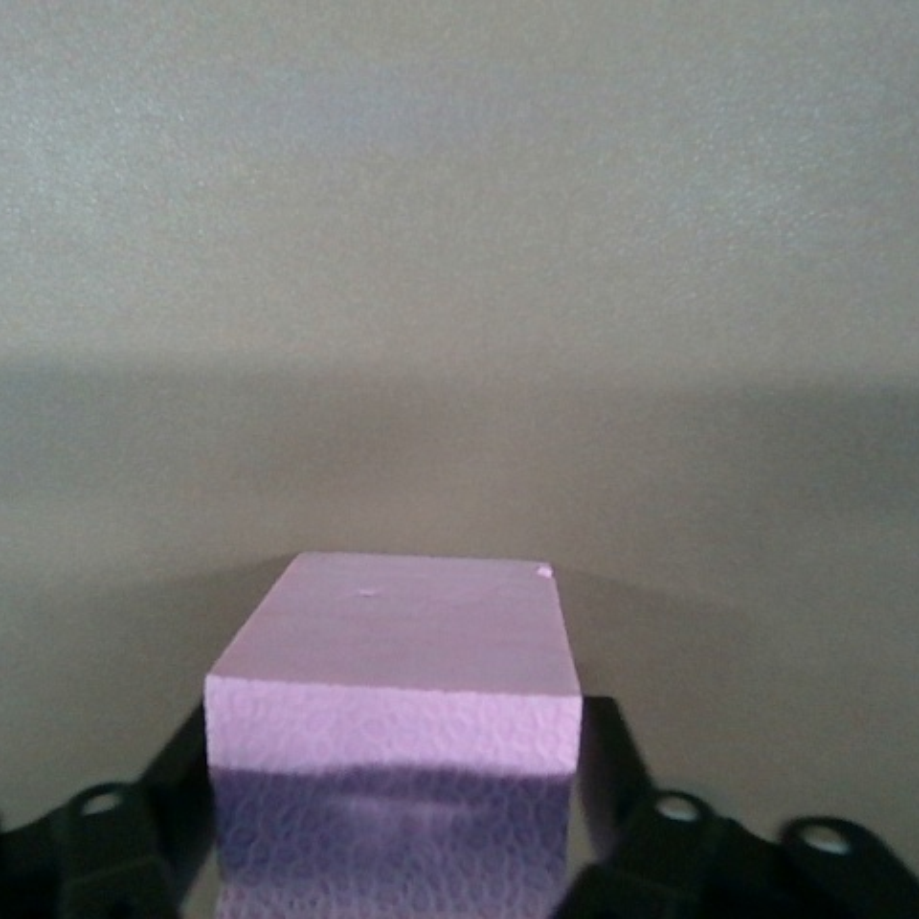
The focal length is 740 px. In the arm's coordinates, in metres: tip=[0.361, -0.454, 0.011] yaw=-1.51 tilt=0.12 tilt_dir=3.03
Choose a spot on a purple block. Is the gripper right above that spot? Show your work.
Purple block: pixel (395, 694)
Going straight down, the gripper lands at: (411, 748)
Gap right in the picture ~ 0.002 m
Gap up in the picture ~ 0.037 m
Picture right, in the arm's axes = (cos(yaw), sin(yaw)) = (cos(-1.51), sin(-1.51)) = (0.061, -0.998)
Picture up, in the arm's axes = (-sin(yaw), cos(yaw)) = (0.998, 0.061)
Move = gap right * picture right + gap up * picture up = 0.002 * (0.061, -0.998) + 0.037 * (0.998, 0.061) = (0.037, 0.000) m
New position = tip + move = (0.361, -0.454) + (0.037, 0.000) = (0.398, -0.454) m
Distance to move = sqrt(0.037**2 + 0.000**2) = 0.037 m
Lined up (within 0.02 m)? 0.037 >= 0.02, so no
